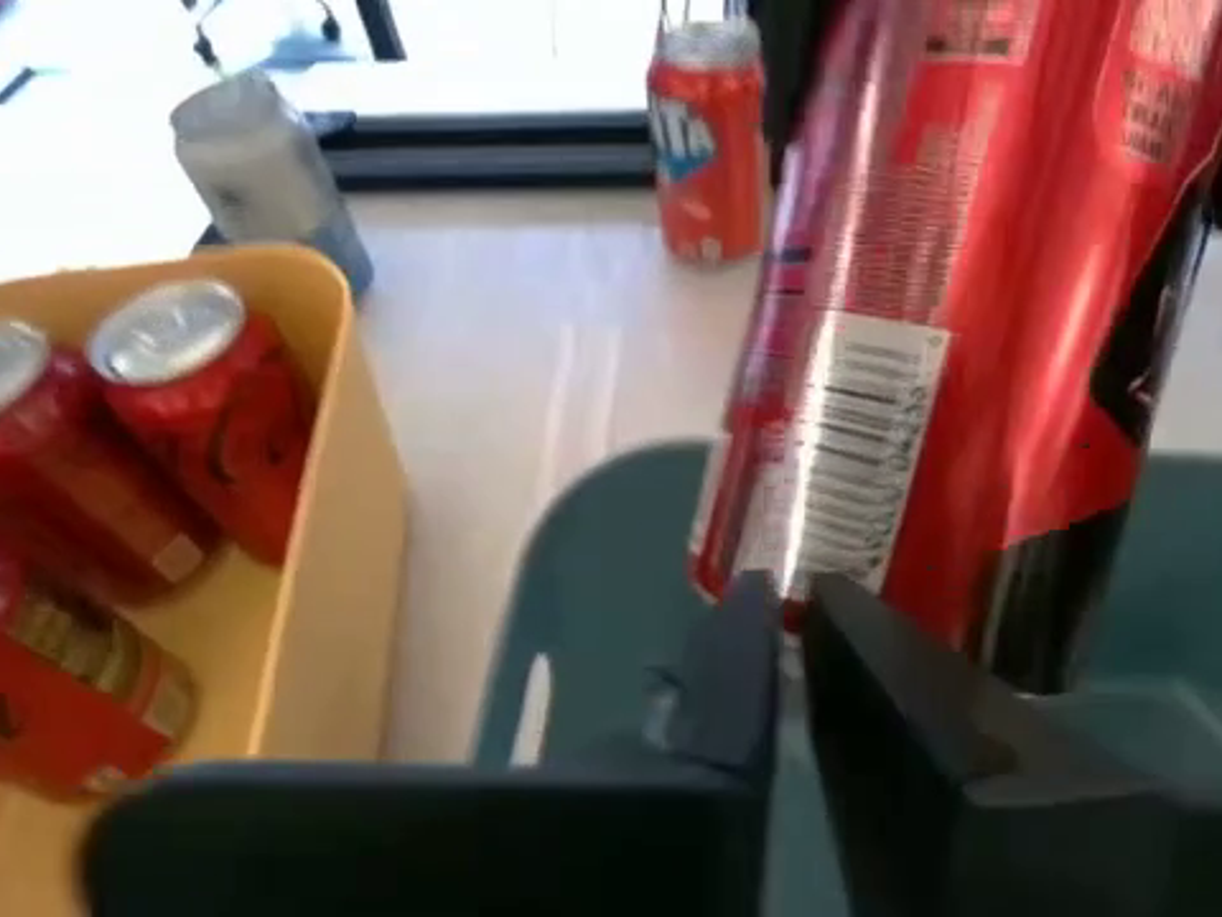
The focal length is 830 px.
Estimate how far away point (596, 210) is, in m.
0.526
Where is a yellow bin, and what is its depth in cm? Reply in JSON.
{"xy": [278, 632], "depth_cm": 22.4}
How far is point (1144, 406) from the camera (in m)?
0.116
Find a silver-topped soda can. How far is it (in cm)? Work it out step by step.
Pixel: (243, 141)
Edges: (217, 228), (326, 166)
Span in the image = √((326 − 217)² + (228 − 166)²) = 125 px
Actual span ≈ 6.4 cm
Depth = focal length × actual span / span in the image = 830 × 6.4 / 125 = 42.5 cm
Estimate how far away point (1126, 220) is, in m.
0.110
